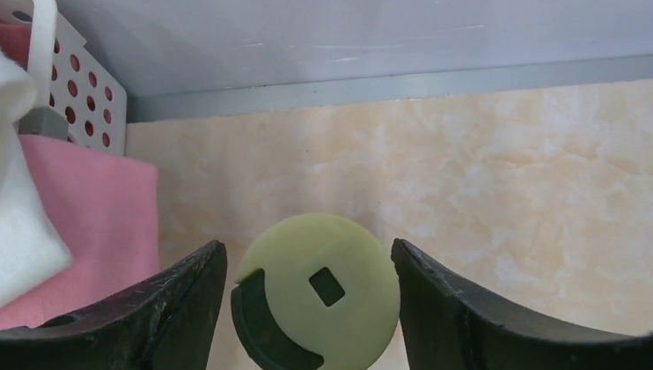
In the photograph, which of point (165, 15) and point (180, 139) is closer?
point (165, 15)

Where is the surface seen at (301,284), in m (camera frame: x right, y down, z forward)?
(-0.007, 0.027, 0.103)

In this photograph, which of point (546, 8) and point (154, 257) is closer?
point (154, 257)

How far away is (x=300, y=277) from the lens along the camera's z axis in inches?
4.07

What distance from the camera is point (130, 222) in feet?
0.484

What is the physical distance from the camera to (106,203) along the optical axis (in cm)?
14.6

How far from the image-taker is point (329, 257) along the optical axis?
0.104 metres

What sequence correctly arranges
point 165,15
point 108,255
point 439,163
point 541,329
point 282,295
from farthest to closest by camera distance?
point 439,163, point 165,15, point 108,255, point 282,295, point 541,329

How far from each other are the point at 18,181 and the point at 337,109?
0.163 metres

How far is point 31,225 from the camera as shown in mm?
116

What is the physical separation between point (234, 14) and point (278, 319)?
160 millimetres

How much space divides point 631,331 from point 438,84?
6.71 inches

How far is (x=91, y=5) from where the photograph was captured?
187 mm

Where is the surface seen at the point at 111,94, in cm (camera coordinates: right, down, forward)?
(-13.0, -5.4, 22.6)

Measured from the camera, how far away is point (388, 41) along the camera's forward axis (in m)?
0.223

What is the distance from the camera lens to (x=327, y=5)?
0.193 m

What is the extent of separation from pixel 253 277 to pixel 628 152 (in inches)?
8.90

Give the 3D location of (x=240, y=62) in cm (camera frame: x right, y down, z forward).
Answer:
(-5.3, -7.5, 23.3)

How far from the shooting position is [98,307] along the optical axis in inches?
3.24

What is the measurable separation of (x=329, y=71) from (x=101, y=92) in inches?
5.36

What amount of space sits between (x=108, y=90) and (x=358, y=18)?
15.2 cm

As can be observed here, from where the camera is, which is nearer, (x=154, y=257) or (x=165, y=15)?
(x=154, y=257)

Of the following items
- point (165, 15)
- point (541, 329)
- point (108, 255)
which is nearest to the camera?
point (541, 329)
